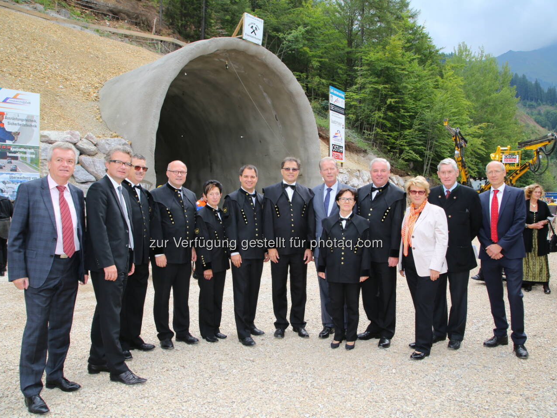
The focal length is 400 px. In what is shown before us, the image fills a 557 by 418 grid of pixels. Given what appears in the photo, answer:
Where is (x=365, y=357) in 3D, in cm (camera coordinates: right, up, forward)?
(85, -145, 397)

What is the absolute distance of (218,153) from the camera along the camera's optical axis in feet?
44.8

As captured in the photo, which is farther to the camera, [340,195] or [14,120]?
[14,120]

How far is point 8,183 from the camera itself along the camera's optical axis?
7490 mm

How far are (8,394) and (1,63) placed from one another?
10879 millimetres

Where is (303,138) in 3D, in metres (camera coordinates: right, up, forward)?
(0.71, 1.97, 11.30)

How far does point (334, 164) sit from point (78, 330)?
11.5 feet

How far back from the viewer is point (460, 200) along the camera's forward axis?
14.4 feet

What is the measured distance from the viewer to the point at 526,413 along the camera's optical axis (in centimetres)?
290

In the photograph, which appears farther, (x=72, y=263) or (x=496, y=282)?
(x=496, y=282)

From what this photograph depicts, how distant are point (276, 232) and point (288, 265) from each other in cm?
43

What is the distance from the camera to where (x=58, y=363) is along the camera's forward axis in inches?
127

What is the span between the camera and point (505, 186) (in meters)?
4.38

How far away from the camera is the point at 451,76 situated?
29.8 meters

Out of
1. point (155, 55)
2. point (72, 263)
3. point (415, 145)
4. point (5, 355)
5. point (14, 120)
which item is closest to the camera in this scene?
point (72, 263)

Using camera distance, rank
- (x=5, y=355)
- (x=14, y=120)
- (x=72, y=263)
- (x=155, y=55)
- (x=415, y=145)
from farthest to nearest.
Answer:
(x=415, y=145) → (x=155, y=55) → (x=14, y=120) → (x=5, y=355) → (x=72, y=263)

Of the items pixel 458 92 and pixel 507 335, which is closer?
pixel 507 335

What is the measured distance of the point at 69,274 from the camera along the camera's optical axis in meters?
3.18

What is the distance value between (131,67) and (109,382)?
500 inches

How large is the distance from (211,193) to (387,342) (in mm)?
2433

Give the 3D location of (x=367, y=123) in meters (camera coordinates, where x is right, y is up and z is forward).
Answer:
(5.32, 5.07, 24.21)

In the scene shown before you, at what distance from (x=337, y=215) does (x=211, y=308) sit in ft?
5.55

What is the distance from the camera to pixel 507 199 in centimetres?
433
